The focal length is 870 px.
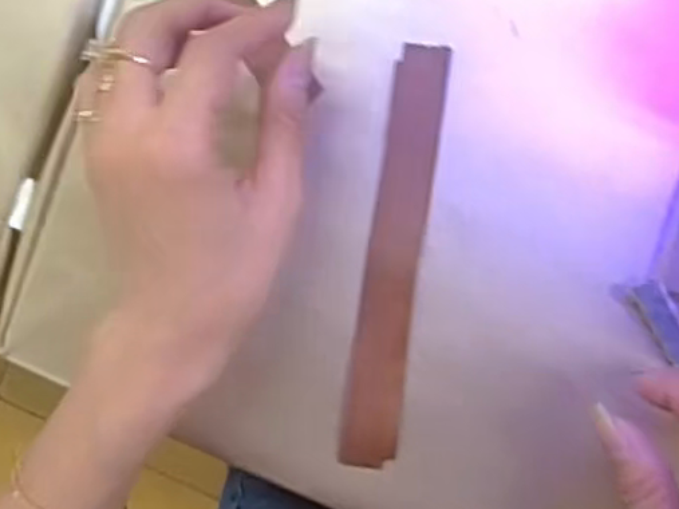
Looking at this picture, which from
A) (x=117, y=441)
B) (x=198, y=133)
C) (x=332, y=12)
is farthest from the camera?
(x=332, y=12)

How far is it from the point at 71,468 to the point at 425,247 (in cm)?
16.1

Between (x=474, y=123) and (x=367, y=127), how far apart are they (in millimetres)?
43

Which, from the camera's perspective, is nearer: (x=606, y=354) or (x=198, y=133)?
(x=198, y=133)

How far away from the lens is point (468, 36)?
1.130 ft

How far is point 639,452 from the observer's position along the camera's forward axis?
0.290 m

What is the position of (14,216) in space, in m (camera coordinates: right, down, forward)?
(-0.142, -0.017, 0.378)

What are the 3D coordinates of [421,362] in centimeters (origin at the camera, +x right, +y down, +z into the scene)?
(3.4, 4.5, 36.2)

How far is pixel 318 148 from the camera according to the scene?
35.7 centimetres

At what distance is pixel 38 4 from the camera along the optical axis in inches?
14.57

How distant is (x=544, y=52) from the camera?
34.2cm

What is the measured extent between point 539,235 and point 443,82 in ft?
0.237

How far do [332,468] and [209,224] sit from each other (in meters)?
0.139

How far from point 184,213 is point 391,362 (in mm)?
123

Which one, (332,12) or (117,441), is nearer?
(117,441)

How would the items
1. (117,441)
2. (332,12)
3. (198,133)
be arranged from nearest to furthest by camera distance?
(198,133), (117,441), (332,12)

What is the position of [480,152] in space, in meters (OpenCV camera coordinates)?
(0.057, -0.041, 0.351)

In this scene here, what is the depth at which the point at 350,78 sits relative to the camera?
13.81 inches

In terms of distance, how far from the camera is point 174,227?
11.21 inches

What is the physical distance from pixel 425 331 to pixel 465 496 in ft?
0.238

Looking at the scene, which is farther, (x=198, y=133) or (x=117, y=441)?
(x=117, y=441)

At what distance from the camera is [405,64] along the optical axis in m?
0.347

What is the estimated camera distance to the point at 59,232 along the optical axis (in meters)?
0.377
